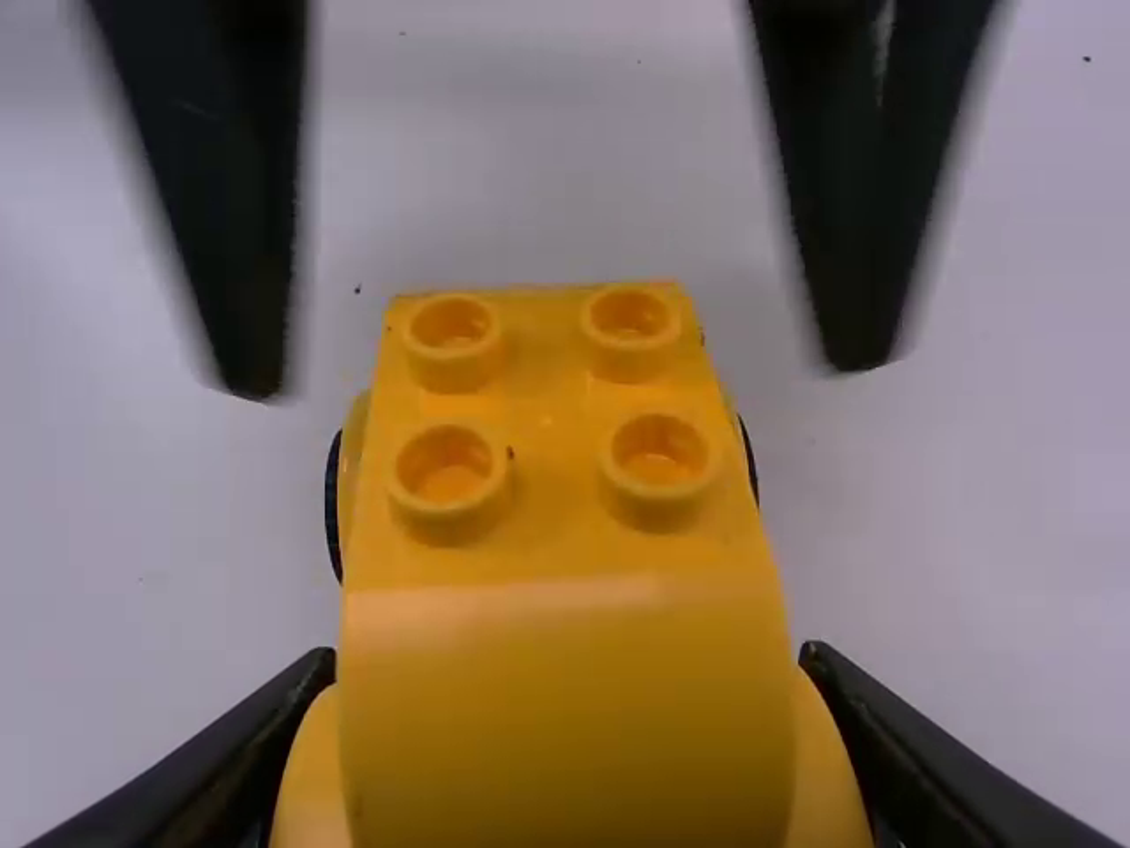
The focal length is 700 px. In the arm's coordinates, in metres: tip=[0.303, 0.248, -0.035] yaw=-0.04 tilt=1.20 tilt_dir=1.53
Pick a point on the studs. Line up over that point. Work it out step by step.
Studs: pixel (451, 467)
Spot straight below the gripper: (572, 686)
Error right in the image: about -0.011 m
Error up in the image: about -0.001 m
Image right, in the arm's axes = (cos(yaw), sin(yaw)) = (cos(-0.04), sin(-0.04)) = (0.999, -0.040)
Image up, in the arm's axes = (-sin(yaw), cos(yaw)) = (0.040, 0.999)
Move = error right * image right + error up * image up = -0.011 * (0.999, -0.040) + (-0.001) * (0.040, 0.999) = (-0.011, -0.001) m
New position = tip + move = (0.303, 0.248) + (-0.011, -0.001) = (0.292, 0.247) m
Distance to move = sqrt((-0.011)^2 + (-0.001)^2) = 0.011 m
Lined up already (within 0.02 m)? 0.011 < 0.02, so yes
